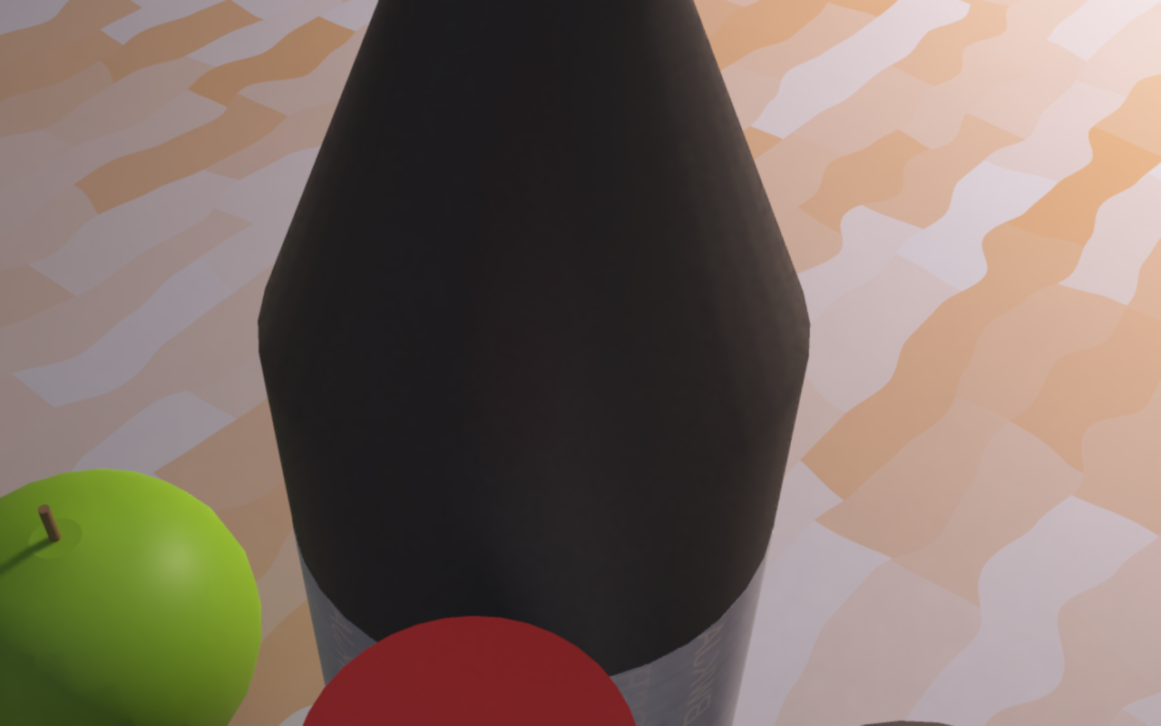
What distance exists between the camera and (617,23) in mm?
136

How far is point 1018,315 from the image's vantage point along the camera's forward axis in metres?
0.463

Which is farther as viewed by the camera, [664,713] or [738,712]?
[738,712]

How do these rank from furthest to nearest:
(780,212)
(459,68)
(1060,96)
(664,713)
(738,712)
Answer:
(1060,96)
(780,212)
(738,712)
(664,713)
(459,68)

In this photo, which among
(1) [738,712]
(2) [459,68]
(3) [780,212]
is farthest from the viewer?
(3) [780,212]

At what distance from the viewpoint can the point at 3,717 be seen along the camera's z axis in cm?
28.0

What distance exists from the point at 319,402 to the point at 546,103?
0.159 feet

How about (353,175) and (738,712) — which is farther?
(738,712)

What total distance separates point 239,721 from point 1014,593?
0.717 ft

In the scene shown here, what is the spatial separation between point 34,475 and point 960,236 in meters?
0.334

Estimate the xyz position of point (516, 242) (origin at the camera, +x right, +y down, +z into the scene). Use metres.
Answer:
(-0.007, -0.013, 0.143)

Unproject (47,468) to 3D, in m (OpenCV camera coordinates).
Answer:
(-0.163, 0.032, 0.401)

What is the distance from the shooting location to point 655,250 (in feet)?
0.482

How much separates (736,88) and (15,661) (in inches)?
15.19

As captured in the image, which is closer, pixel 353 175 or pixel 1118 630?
pixel 353 175

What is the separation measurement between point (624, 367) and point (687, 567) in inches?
1.39

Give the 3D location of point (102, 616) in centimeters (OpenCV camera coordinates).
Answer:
(-10.3, 5.5, 28.3)

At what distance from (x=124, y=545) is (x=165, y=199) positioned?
0.236 meters

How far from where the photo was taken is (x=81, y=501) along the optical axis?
301 mm

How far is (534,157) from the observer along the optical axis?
0.139 metres

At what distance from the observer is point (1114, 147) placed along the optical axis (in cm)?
53.9

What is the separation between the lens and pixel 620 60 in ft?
0.453

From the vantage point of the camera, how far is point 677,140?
0.476ft
